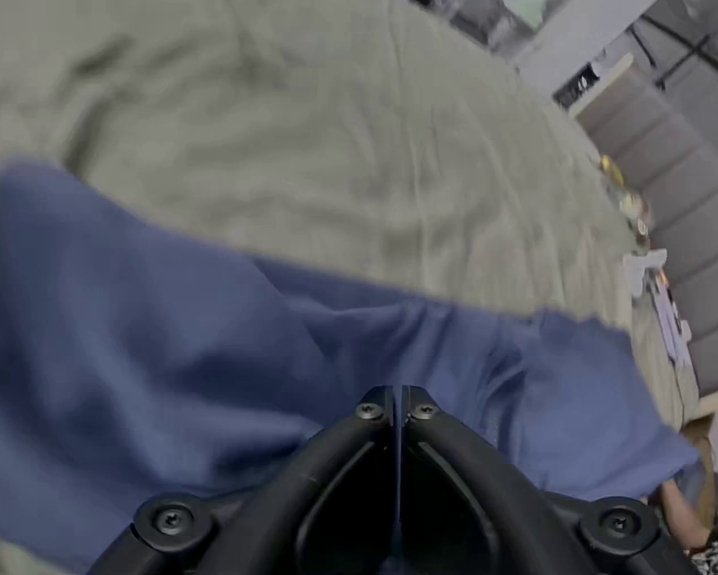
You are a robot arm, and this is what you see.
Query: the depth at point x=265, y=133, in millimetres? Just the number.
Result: 177
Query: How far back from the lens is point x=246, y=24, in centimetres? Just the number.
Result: 22.3
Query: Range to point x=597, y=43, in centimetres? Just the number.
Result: 156.6
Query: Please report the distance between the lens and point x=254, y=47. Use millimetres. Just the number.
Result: 213
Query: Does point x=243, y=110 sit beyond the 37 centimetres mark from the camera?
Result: no
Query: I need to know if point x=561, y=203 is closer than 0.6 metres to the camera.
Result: yes
